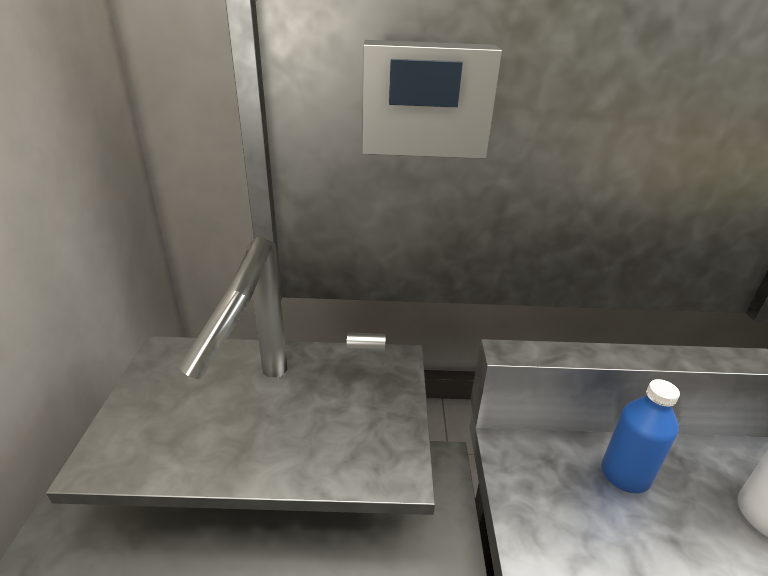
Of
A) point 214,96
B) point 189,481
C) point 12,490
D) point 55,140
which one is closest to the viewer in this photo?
point 189,481

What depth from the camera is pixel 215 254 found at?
1988 mm

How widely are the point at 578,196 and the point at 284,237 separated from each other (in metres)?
0.74

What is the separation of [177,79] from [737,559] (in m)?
1.86

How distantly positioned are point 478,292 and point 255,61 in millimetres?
793

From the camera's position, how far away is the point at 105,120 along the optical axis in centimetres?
152.4

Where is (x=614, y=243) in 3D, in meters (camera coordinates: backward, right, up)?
(-1.304, 0.596, 0.115)

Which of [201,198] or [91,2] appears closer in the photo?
[91,2]

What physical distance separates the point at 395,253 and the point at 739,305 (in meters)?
0.97

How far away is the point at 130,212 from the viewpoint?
5.560ft

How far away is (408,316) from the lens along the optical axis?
2.14 m

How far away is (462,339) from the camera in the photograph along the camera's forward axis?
2.21 meters

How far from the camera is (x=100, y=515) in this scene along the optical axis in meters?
0.95

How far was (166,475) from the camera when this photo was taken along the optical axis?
0.88m

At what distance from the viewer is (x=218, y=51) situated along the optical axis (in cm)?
159.0

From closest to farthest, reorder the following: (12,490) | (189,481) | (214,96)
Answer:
1. (189,481)
2. (12,490)
3. (214,96)

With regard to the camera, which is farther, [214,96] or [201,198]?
[201,198]

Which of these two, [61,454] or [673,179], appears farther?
[61,454]

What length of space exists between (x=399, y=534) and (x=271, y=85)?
37.68 inches

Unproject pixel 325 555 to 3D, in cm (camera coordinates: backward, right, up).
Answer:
(-90.3, -10.5, -47.9)

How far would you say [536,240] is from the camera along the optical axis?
130.2cm

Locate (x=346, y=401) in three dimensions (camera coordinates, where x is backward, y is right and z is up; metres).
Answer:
(-1.036, -0.077, -0.233)

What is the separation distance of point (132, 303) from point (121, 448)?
3.044 ft
